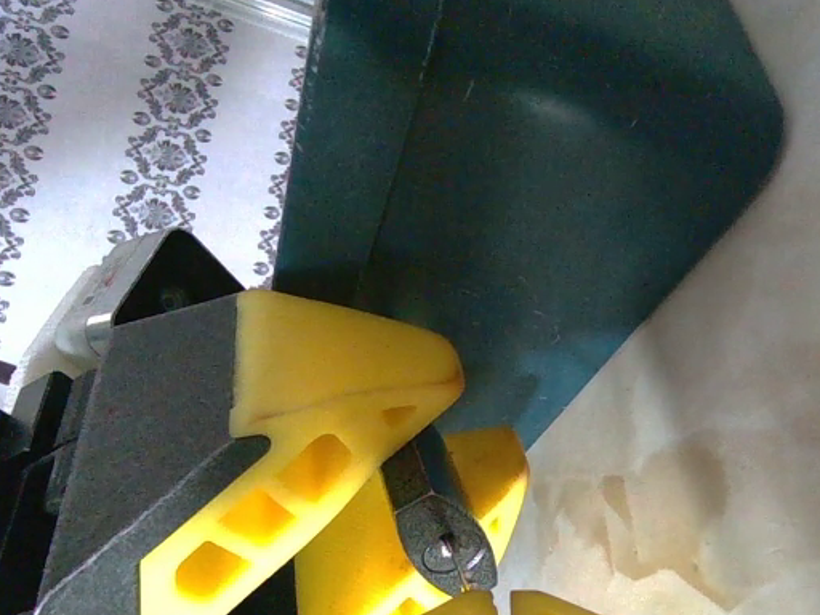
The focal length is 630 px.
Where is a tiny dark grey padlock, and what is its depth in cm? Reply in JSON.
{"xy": [441, 537], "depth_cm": 10.8}
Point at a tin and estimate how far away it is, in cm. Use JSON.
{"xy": [530, 188], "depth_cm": 10.2}
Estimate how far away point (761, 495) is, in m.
0.097
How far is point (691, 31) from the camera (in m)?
0.102
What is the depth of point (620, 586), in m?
0.128
